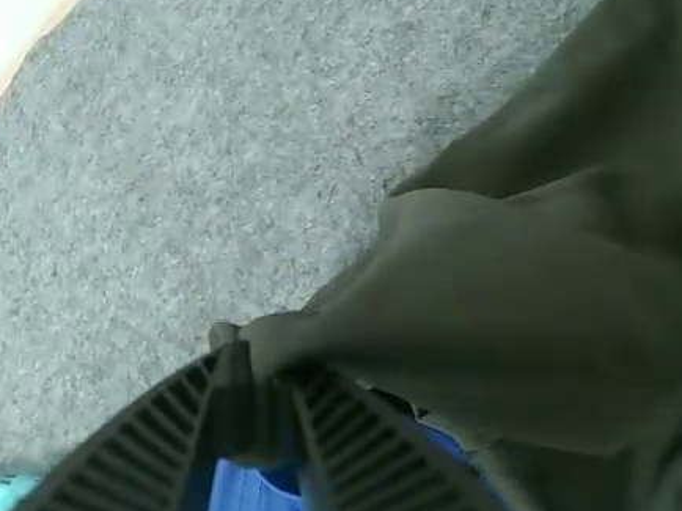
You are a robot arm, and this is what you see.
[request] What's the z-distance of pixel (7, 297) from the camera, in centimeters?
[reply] About 39.6 cm.
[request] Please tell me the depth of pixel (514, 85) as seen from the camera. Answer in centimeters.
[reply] That's 28.2 cm.
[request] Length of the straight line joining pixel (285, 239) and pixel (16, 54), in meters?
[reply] About 0.228 m, straight-line.
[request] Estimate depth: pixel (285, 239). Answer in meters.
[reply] About 0.319 m from the camera.
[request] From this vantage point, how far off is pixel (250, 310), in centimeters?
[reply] 32.2 cm or so.
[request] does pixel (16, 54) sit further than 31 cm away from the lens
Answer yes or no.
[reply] Yes.
